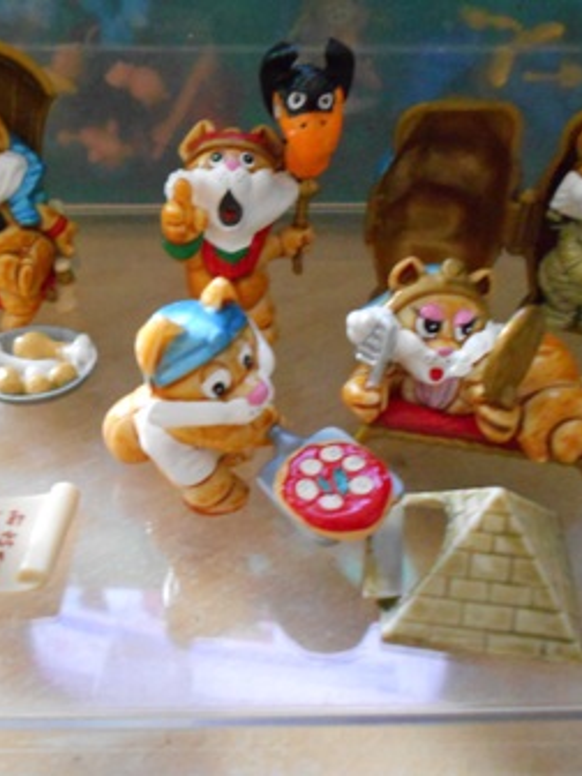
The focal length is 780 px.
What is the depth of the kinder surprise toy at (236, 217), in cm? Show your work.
Endpoints: (269, 127), (269, 341)
True size ≈ 4.0 cm
Size in the image = 341 − 127 = 214 px
Distance from the camera = focal length × true size ÷ size in the image = 780 × 4.0 ÷ 214 = 14.6 cm
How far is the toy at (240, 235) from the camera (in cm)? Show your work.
Endpoints: (269, 127), (269, 341)
True size ≈ 4.0 cm
Size in the image = 341 − 127 = 214 px
Distance from the camera = focal length × true size ÷ size in the image = 780 × 4.0 ÷ 214 = 14.6 cm
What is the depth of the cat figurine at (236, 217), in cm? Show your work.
Endpoints: (269, 127), (269, 341)
True size ≈ 4.0 cm
Size in the image = 341 − 127 = 214 px
Distance from the camera = focal length × true size ÷ size in the image = 780 × 4.0 ÷ 214 = 14.6 cm
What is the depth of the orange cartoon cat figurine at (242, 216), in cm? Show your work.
Endpoints: (268, 128), (270, 342)
True size ≈ 4.0 cm
Size in the image = √((270 − 268)² + (342 − 128)²) = 214 px
Distance from the camera = focal length × true size ÷ size in the image = 780 × 4.0 ÷ 214 = 14.6 cm
